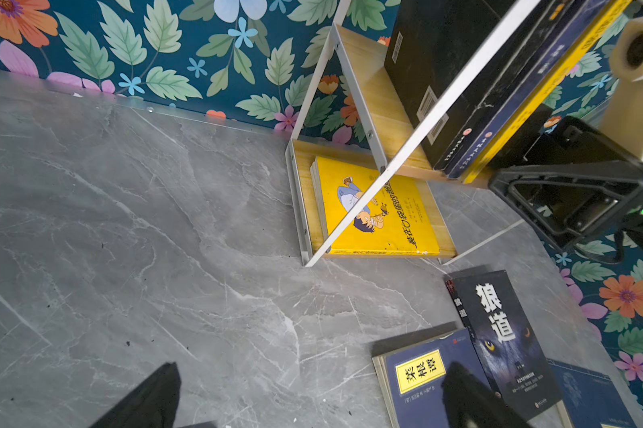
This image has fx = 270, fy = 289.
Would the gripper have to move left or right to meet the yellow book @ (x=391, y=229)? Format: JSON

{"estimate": "right"}

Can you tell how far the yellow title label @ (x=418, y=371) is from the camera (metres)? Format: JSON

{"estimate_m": 0.359}

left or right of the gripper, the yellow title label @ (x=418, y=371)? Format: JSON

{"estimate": "right"}

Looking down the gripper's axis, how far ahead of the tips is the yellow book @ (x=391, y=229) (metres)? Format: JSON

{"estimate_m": 0.312}

